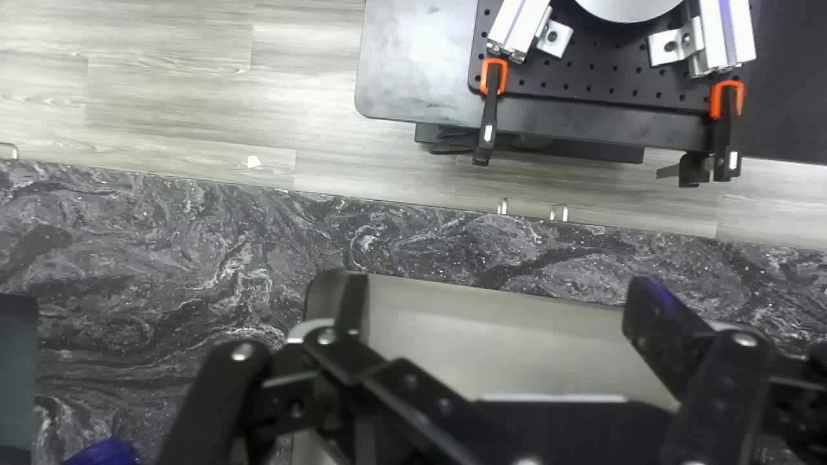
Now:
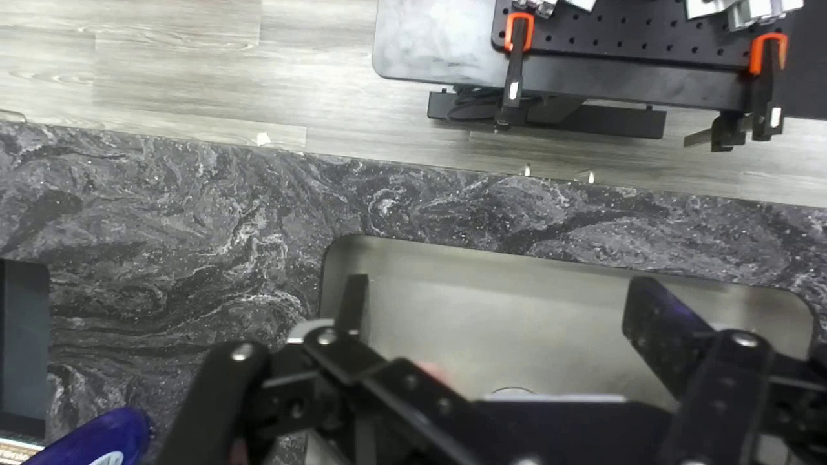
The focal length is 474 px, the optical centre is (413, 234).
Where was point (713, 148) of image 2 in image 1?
[681, 184]
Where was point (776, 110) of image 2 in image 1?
[734, 153]
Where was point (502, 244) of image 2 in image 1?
[478, 279]
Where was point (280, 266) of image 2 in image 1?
[264, 300]
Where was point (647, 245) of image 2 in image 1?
[615, 280]
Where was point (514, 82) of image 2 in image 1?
[489, 125]
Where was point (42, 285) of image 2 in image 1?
[31, 317]
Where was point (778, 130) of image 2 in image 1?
[736, 172]
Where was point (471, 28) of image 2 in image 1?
[449, 72]
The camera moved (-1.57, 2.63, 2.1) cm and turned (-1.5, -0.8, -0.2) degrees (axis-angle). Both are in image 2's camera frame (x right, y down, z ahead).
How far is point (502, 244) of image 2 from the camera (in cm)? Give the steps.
Same point in image 1: (478, 279)
Lens distortion: small
With the camera's turn undone = (478, 279) rotated by (1.5, 0.8, 0.2) degrees = (484, 267)
Disparity in y = 267 − 244 = 23 px
Pixels from centre = 267 − 234 = 33 px
Depth = (focal length × move down − pixels from centre × move ahead) ÷ disparity = (474 × 2.63 − 33 × 2.1) ÷ 23 = (1246.62 − 69.3) ÷ 23 = 1177.32 ÷ 23 = 51.2 cm
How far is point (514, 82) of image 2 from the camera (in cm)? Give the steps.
Same point in image 1: (489, 125)
Lens distortion: small
With the camera's turn undone = (489, 125) rotated by (1.5, 0.8, 0.2) degrees = (497, 112)
Disparity in y = 112 − 82 = 30 px
Pixels from centre = 112 − 234 = -122 px
Depth = (focal length × move down − pixels from centre × move ahead) ÷ disparity = (474 × 2.63 − (-122) × 2.1) ÷ 30 = (1246.62 − (-256.2)) ÷ 30 = 1502.82 ÷ 30 = 50.1 cm
